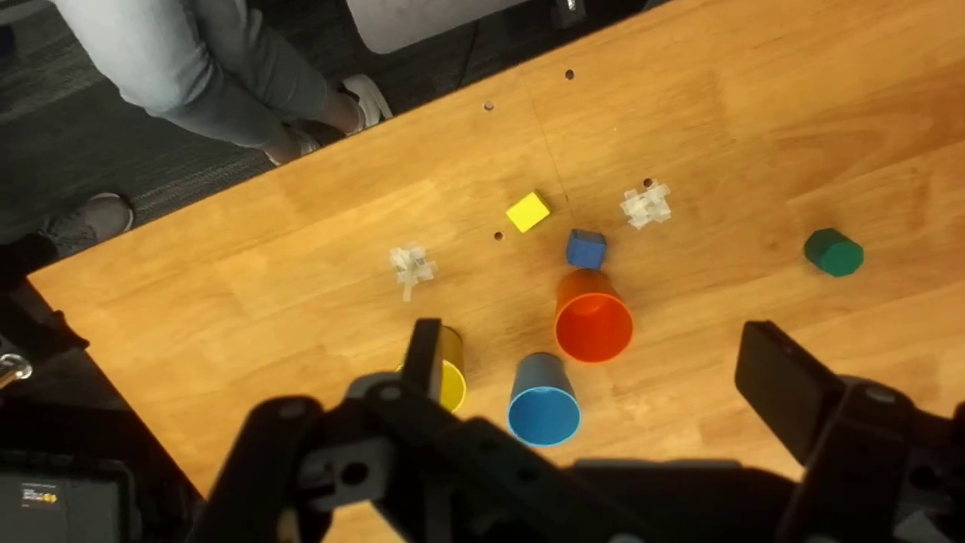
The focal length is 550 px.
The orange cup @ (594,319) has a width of 3 inches.
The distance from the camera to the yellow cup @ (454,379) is 25 inches.
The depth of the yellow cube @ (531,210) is 21 inches.
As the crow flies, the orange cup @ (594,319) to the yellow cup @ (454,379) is 7 inches.
